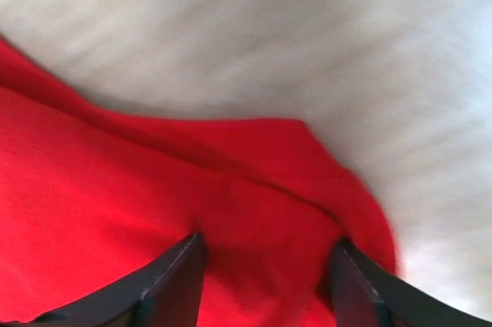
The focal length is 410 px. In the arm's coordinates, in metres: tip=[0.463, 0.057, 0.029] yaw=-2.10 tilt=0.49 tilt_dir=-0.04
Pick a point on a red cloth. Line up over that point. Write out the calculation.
Red cloth: pixel (62, 193)
Spot straight below the gripper: (264, 248)
Offset right in the picture ≈ -0.078 m
Offset up in the picture ≈ 0.016 m
Picture right, in the arm's axes = (cos(yaw), sin(yaw)) = (cos(-2.10), sin(-2.10)) = (-0.505, -0.863)
Picture up, in the arm's axes = (-sin(yaw), cos(yaw)) = (0.863, -0.505)
Move = offset right × picture right + offset up × picture up = -0.078 × (-0.505, -0.863) + 0.016 × (0.863, -0.505) = (0.053, 0.059) m
New position = tip + move = (0.463, 0.057) + (0.053, 0.059) = (0.516, 0.116) m
Distance to move = √(0.053² + 0.059²) = 0.079 m
Lined up already (within 0.02 m)? 0.079 ≥ 0.02, so no
